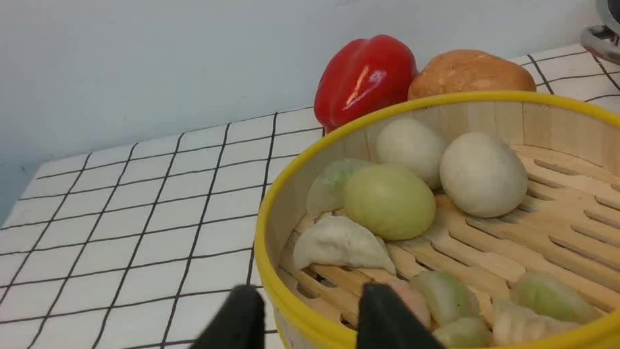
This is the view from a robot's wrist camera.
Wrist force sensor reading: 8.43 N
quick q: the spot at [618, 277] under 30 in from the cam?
Yes

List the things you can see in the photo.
I can see a round container with a slatted wooden base, pale white, green and pinkish food-like pieces inside it, a shiny red pepper-like item, a brown rounded item, part of a metallic object, a white tiled surface, and two dark gripper tips.

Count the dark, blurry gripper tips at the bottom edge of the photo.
There are two dark gripper tips at the bottom edge.

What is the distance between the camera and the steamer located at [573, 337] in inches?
In this image, the depth of the steamer located at [573, 337] is roughly 9 in.

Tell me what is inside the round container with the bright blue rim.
The round container's rim is yellow, not blue, and it holds several pale white, green and pinkish food-like pieces.

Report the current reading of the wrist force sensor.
The wrist force sensor reads 8.43 N.

